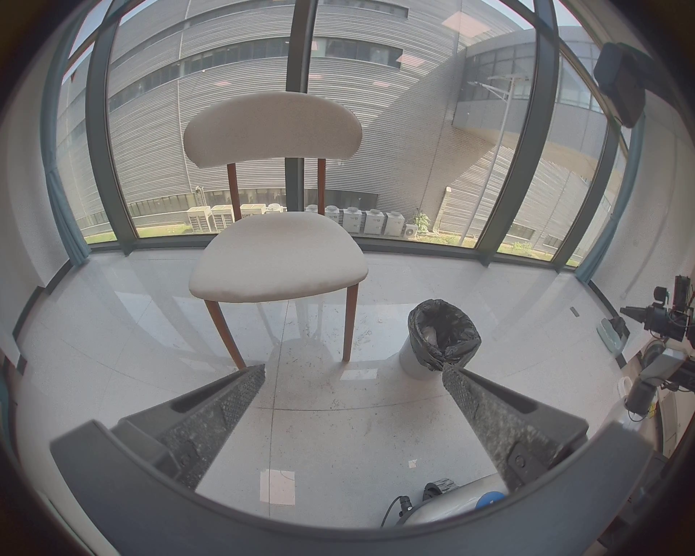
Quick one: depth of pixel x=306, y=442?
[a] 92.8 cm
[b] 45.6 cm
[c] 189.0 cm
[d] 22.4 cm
b
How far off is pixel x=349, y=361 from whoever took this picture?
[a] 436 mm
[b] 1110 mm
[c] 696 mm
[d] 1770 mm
c
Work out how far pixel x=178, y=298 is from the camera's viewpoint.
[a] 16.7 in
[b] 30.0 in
b
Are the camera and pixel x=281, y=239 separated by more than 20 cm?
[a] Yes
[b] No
a
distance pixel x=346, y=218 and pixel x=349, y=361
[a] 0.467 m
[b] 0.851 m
b
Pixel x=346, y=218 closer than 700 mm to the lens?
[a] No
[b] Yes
a
